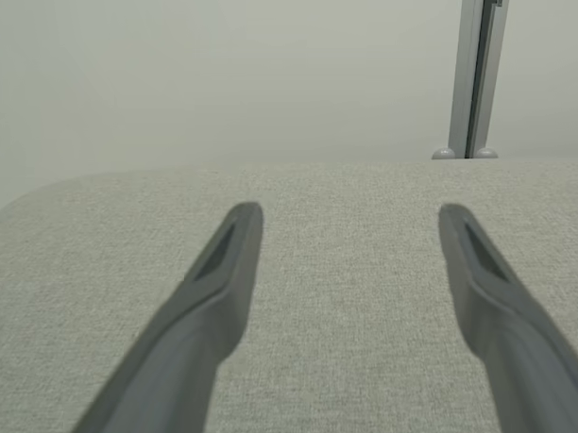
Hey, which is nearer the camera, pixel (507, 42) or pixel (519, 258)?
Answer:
Pixel (519, 258).
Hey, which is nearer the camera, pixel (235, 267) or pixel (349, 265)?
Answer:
Pixel (235, 267).
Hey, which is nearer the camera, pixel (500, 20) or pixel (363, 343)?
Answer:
Pixel (363, 343).
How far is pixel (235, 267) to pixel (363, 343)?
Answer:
About 18.5cm.
